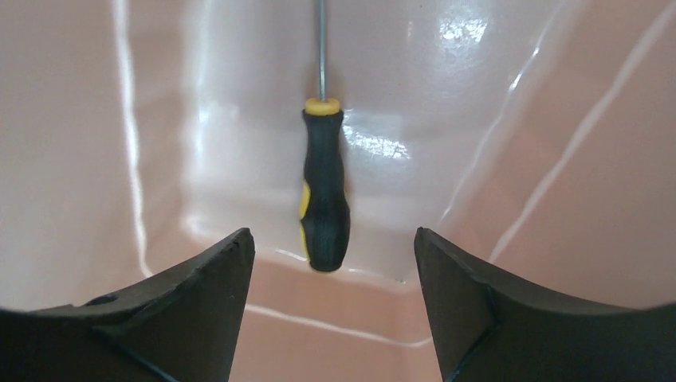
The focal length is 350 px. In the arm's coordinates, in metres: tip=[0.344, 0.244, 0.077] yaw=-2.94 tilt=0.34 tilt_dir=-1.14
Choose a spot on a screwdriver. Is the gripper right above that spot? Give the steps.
Screwdriver: pixel (324, 191)
Where the gripper would land: (344, 176)
Offset right in the image ~ -0.010 m
Offset up in the image ~ -0.005 m
Image right, in the arm's axes = (cos(yaw), sin(yaw)) = (cos(-2.94), sin(-2.94)) = (-0.980, -0.200)
Image up, in the arm's axes = (-sin(yaw), cos(yaw)) = (0.200, -0.980)
Move = offset right * image right + offset up * image up = -0.010 * (-0.980, -0.200) + (-0.005) * (0.200, -0.980) = (0.009, 0.007) m
New position = tip + move = (0.344, 0.244) + (0.009, 0.007) = (0.353, 0.251) m
Length of the move = sqrt(0.009**2 + 0.007**2) = 0.011 m
Lined up (within 0.02 m)? 0.011 < 0.02, so yes
